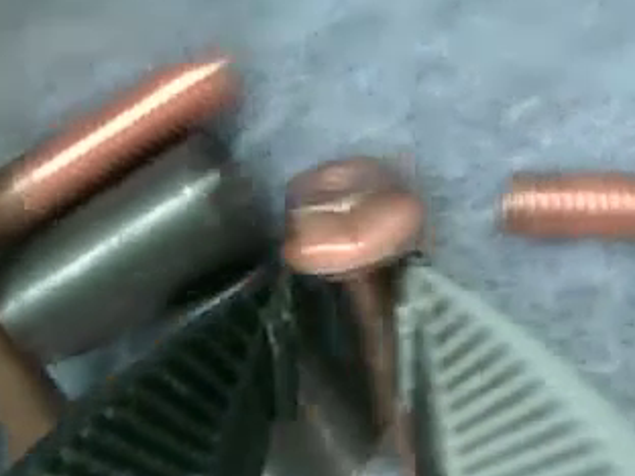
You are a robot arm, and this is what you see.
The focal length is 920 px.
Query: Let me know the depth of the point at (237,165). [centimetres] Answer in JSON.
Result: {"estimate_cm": 12.1}
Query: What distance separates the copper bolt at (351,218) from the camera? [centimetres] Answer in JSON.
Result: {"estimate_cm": 11.3}
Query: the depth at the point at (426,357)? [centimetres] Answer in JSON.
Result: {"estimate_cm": 10.9}
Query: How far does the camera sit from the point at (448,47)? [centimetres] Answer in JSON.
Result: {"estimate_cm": 11.1}
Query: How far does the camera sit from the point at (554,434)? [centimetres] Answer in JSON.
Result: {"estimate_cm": 9.5}
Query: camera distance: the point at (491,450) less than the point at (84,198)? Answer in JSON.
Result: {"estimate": true}
